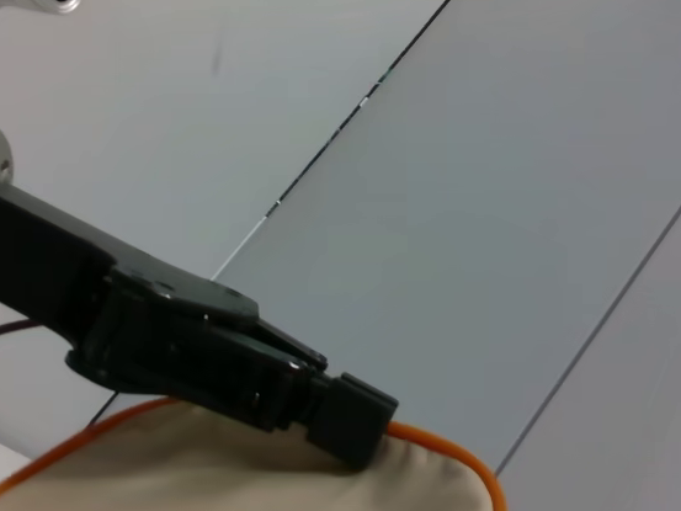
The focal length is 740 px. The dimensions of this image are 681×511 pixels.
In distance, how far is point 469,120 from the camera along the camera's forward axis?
30.81 inches

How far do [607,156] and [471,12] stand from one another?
26.4 cm

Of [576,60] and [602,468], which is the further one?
[576,60]

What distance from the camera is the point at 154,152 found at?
76.0 cm

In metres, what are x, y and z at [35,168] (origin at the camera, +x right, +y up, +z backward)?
(-0.285, 0.082, -0.699)

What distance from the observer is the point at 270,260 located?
0.817 m

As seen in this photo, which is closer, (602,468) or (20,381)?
(602,468)

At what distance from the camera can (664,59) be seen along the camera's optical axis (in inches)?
27.54

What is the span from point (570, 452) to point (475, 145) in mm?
324

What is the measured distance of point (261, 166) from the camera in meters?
0.836

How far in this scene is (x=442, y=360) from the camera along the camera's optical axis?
661 mm

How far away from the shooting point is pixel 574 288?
25.19 inches

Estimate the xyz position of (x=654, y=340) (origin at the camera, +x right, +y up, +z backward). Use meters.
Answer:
(0.248, -0.067, -0.594)

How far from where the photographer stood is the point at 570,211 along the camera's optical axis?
68.4 cm

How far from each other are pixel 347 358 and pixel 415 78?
13.27 inches

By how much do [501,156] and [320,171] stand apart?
21.0 centimetres

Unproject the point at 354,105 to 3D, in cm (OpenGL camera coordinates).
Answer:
(1.6, 17.7, -87.9)

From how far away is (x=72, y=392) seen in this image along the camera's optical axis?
79.4 cm

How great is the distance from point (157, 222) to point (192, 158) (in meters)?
0.077

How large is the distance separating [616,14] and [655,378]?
38.1 cm
